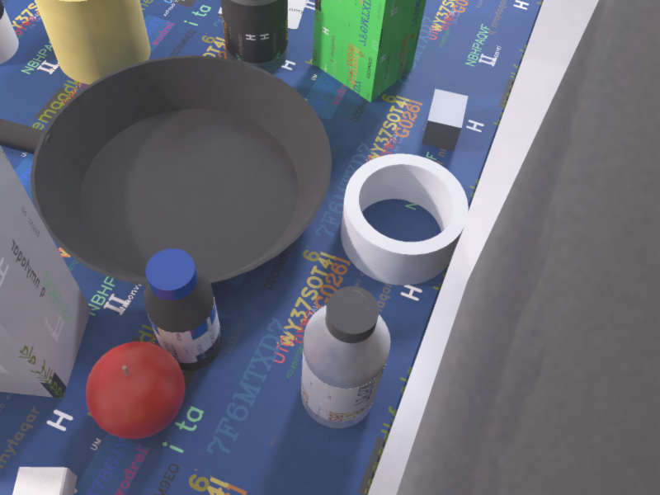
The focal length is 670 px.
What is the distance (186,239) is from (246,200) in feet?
0.206

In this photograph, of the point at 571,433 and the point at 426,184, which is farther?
the point at 426,184

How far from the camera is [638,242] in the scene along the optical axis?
0.308 m

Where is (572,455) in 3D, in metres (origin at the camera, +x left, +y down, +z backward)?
(-0.105, 0.090, -0.289)

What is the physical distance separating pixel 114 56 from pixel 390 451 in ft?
3.280

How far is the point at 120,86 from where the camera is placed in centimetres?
59.3

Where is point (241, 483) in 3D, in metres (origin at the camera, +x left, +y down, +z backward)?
(0.060, 0.160, -0.452)

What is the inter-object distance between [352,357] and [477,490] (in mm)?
170

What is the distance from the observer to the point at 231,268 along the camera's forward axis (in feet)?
1.758

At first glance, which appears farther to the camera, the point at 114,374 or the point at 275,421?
the point at 275,421

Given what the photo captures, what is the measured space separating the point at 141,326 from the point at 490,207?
1.321 metres

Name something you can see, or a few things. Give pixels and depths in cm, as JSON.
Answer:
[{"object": "bottle", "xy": [182, 309], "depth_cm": 42.1}, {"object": "pan", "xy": [178, 167], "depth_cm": 58.8}, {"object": "block", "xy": [445, 120], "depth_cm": 59.7}]

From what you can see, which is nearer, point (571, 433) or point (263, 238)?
point (571, 433)

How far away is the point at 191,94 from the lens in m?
0.618

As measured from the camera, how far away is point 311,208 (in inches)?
20.97

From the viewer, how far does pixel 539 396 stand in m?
0.393

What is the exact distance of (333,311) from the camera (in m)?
0.375

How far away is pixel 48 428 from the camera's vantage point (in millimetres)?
465
